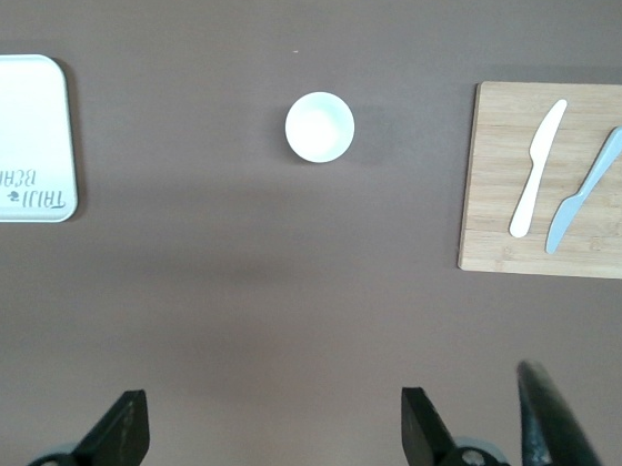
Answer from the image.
### Which object has the greater depth, pixel (605, 163) or pixel (139, 332)?
Pixel (139, 332)

### Tell me how far into the scene pixel (425, 138) sits, measured from the camera. Roughly is fine. Write numbers in words.
Fifty-five centimetres

### Looking at this photo, what's the depth of pixel (189, 1)? Roughly is fine. Write numbers in words.
Fifty-four centimetres

### How far does the camera sit from pixel (543, 82)? Roughly is fine. Write numbers in words.
Fifty-three centimetres

### Give me the depth of pixel (480, 110). Roughly is fine. Write numbers in words.
Fifty-three centimetres

### Check whether the distance from the camera to pixel (580, 365) is below 80 centimetres. Yes or no?
Yes

### What's the length of the vector from pixel (605, 163) to pixel (543, 82)? Roughly is fine. Write numbers in words.
Twelve centimetres

